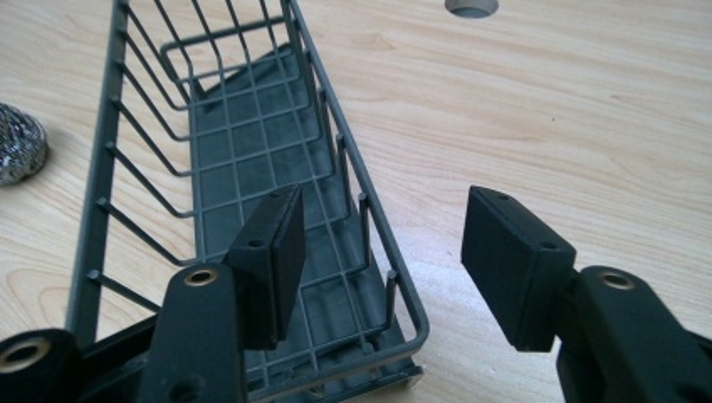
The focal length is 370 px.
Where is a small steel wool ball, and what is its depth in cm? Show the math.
Pixel: (19, 155)
Opposite edges: (24, 113), (24, 178)
Apparent size = 178 - 113 = 65 px
True size ~ 4.6 cm
Distance from the camera = focal length * true size / apparent size = 370 * 4.6 / 65 = 26.2 cm
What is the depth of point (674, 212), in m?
0.209
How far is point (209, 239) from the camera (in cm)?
21.7
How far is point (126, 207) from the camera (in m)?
0.242
